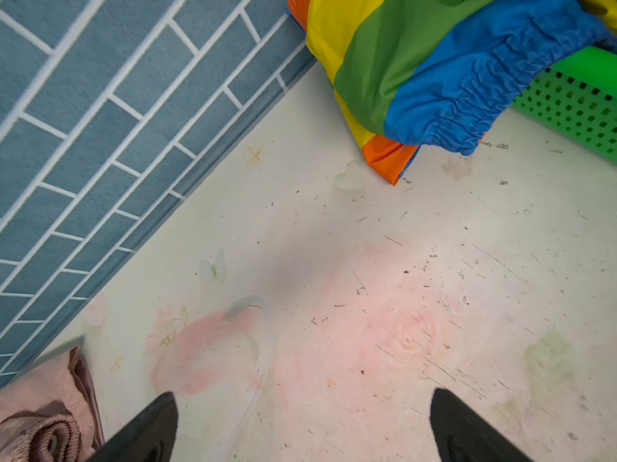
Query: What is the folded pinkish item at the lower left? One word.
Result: Cloth
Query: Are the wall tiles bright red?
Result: No, they're blue-grey.
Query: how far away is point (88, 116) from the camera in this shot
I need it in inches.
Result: Relative to the camera, point (88, 116) sits at a depth of 10.3 inches.
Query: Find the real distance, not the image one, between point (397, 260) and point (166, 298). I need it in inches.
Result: A string stretched from point (397, 260) to point (166, 298) would measure 11.7 inches.
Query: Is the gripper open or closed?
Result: It's open.
